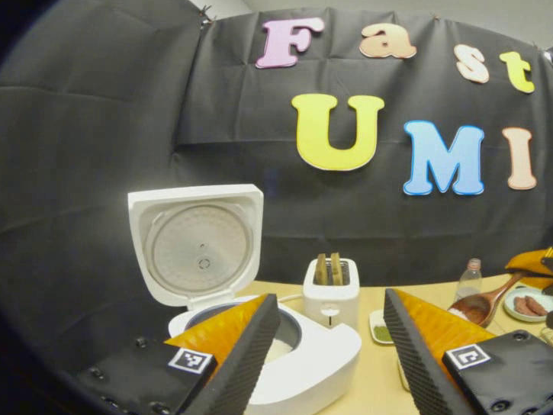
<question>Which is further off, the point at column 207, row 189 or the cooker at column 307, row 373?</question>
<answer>It would be the point at column 207, row 189.</answer>
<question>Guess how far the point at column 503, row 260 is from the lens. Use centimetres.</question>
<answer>It's about 69.8 centimetres away.</answer>
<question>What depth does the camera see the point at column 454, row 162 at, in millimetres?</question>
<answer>About 740 millimetres from the camera.</answer>
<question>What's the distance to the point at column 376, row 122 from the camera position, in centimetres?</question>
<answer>It's roughly 80.9 centimetres from the lens.</answer>
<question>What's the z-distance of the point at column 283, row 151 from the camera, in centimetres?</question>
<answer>About 91.0 centimetres.</answer>
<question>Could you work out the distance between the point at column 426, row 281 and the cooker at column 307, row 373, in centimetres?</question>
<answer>The distance is about 82.1 centimetres.</answer>
